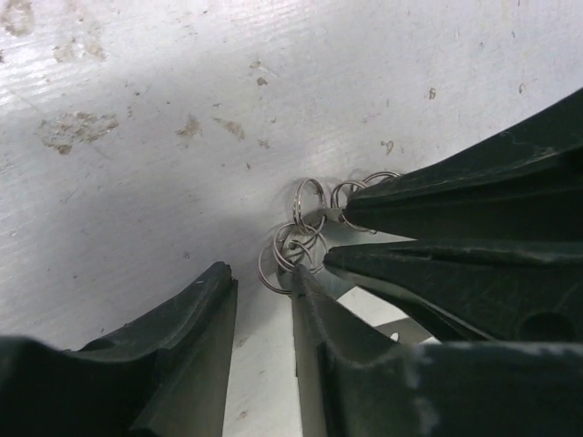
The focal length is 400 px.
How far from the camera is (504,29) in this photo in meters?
0.217

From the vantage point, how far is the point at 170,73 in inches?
5.02

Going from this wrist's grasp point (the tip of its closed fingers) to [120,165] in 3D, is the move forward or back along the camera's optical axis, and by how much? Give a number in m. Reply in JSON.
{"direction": "back", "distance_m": 0.025}

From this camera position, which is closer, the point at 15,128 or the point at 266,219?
the point at 15,128

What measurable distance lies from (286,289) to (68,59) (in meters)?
0.115

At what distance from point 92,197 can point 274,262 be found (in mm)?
74

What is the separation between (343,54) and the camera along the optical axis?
16.3 cm

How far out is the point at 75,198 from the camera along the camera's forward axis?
0.390ft

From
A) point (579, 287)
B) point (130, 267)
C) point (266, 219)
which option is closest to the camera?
point (579, 287)

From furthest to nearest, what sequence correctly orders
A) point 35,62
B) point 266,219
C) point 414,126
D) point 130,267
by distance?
point 414,126 > point 266,219 > point 130,267 > point 35,62

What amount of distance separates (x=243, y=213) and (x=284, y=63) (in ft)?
0.193

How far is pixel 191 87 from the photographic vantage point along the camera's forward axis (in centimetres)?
13.2

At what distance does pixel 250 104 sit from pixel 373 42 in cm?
6.5

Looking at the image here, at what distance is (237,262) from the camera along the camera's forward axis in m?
0.154

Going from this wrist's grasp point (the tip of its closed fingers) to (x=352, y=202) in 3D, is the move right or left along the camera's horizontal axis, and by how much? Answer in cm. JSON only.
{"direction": "right", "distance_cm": 3.3}

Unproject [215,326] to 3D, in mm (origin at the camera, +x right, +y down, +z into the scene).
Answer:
(-20, 28, 101)

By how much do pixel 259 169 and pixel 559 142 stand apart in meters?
0.097

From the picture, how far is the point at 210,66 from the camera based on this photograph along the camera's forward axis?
134 mm

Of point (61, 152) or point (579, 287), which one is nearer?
point (579, 287)

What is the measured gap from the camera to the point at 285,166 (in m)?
0.158

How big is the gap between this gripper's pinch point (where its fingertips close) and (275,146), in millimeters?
47

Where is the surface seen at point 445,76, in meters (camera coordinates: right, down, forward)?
(0.076, -0.071, 0.198)

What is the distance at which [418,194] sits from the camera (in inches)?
4.39

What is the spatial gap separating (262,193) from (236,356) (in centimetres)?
6.9

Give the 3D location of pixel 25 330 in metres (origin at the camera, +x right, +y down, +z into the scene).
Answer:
(-0.083, 0.035, 0.118)

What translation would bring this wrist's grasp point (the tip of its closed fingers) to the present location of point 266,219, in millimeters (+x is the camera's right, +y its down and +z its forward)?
(2, -18, 9)

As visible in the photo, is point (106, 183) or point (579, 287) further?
point (106, 183)
